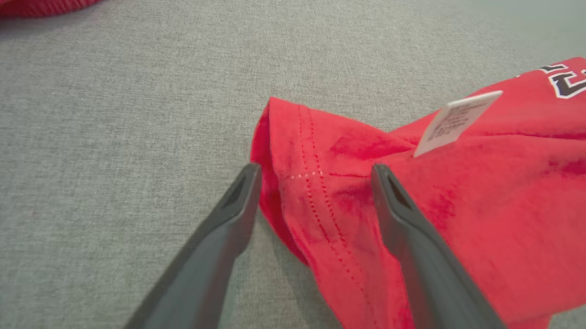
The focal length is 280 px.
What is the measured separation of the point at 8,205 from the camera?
115 mm

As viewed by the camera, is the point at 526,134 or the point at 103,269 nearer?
the point at 103,269

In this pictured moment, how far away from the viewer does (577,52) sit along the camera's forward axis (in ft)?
1.051

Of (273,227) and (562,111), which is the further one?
(562,111)

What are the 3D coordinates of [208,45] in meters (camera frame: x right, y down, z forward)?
(-0.056, -0.080, 0.183)

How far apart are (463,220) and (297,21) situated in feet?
0.619

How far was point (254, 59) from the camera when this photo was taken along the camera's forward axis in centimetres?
18.4

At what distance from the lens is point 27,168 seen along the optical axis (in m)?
0.123

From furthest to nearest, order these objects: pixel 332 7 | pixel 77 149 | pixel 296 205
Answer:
pixel 332 7 > pixel 77 149 > pixel 296 205

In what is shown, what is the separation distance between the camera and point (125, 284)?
0.110m

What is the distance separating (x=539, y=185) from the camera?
0.126 metres

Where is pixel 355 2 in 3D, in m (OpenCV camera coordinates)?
(0.060, -0.159, 0.259)

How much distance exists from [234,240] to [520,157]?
0.131 m

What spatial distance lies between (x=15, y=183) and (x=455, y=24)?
37.0 centimetres

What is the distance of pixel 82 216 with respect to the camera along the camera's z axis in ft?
0.388

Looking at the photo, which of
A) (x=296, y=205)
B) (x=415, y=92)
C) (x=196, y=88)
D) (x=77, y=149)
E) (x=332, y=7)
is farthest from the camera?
(x=332, y=7)

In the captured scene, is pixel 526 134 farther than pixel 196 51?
No

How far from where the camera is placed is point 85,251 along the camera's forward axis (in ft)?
0.370

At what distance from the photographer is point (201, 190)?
0.132 meters

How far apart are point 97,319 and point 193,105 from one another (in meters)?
0.106

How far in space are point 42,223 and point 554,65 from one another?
332mm

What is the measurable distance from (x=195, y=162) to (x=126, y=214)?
3.7cm

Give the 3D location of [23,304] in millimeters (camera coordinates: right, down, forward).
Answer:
(-100, 52, 101)
